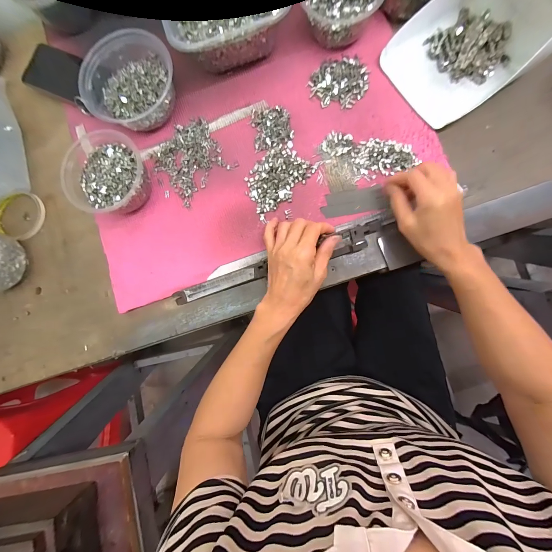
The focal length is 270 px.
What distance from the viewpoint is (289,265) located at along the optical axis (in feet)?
1.05

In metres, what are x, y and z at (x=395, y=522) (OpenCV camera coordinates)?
(0.090, 0.187, 0.201)

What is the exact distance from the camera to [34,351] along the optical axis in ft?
1.39

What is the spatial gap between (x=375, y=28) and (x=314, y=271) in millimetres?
381

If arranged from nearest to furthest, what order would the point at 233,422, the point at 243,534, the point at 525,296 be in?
1. the point at 243,534
2. the point at 233,422
3. the point at 525,296

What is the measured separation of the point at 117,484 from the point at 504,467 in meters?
0.53

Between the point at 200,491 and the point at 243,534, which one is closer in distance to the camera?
the point at 243,534

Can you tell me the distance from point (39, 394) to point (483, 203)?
1497 mm

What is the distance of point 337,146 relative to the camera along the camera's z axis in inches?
15.21

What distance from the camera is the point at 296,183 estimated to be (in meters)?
0.39

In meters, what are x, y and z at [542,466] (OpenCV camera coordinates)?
(0.288, 0.206, 0.287)

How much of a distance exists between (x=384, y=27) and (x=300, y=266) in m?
0.39

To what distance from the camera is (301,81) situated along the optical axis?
40.3 cm

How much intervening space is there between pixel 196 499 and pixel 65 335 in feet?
1.07

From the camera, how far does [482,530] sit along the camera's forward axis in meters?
0.19

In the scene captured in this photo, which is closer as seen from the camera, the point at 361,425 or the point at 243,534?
the point at 243,534

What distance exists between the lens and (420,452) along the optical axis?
26.5 centimetres

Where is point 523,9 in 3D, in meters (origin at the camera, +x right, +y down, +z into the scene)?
(0.328, -0.354, 0.351)

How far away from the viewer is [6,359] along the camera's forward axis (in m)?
0.42

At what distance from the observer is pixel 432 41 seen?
0.38 m

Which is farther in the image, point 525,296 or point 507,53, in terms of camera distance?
point 525,296

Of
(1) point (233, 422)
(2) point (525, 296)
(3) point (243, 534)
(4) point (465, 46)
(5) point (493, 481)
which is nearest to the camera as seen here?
(3) point (243, 534)

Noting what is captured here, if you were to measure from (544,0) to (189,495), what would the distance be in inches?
27.74
